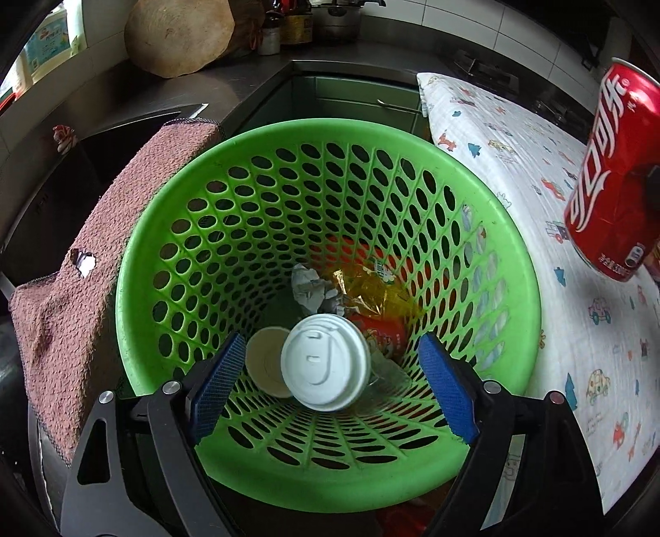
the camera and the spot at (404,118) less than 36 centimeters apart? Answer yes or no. No.
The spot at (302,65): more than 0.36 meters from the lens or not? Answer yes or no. Yes.
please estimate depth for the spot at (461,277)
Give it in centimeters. 19.6 centimeters.
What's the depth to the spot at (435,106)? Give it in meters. 0.353 meters.
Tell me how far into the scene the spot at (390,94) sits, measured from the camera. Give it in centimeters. 49.9 centimeters.
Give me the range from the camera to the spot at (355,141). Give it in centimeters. 21.0 centimeters.
